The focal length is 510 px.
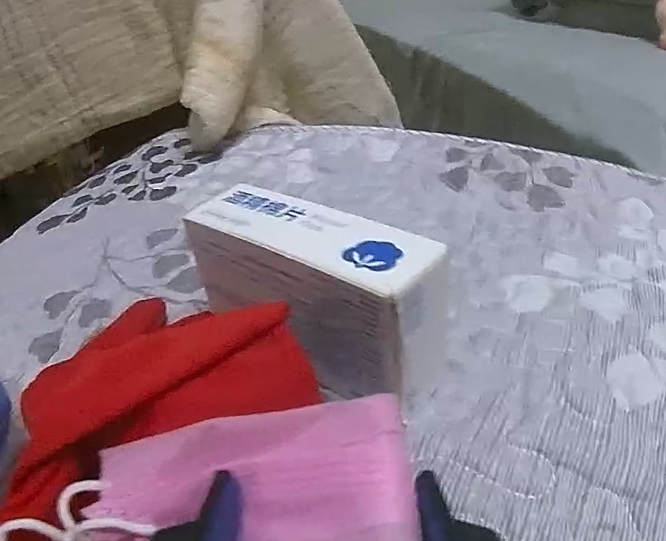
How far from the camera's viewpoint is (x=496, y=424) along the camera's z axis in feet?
0.52

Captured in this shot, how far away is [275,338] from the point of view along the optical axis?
0.14 meters

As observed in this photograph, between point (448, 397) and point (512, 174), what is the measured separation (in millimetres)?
173

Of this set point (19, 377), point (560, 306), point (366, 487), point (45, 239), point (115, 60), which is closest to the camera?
point (366, 487)

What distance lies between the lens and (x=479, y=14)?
4.012ft

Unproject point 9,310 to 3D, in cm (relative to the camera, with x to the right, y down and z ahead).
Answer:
(-20.7, 1.7, 27.7)

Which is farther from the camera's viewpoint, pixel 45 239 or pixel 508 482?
pixel 45 239

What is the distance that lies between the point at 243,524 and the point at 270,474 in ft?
0.04

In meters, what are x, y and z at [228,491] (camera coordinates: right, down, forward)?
(-0.023, 0.047, 0.100)

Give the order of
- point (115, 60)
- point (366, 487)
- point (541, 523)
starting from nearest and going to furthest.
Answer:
point (366, 487), point (541, 523), point (115, 60)

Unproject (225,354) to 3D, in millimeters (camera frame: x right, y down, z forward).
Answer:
(-29, 22, 135)

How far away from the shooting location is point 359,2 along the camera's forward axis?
1.65m

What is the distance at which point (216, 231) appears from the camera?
0.18m

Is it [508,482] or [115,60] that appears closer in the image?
[508,482]

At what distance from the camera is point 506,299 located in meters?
0.21

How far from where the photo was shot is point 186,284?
10.14 inches

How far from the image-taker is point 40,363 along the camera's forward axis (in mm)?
228

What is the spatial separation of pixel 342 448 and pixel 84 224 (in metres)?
0.32

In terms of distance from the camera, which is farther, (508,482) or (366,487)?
(508,482)

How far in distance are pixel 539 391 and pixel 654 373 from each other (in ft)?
0.16

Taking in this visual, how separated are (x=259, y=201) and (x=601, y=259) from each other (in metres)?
0.16

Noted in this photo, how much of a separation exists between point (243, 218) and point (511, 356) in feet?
0.37

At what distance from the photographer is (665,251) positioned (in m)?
0.21
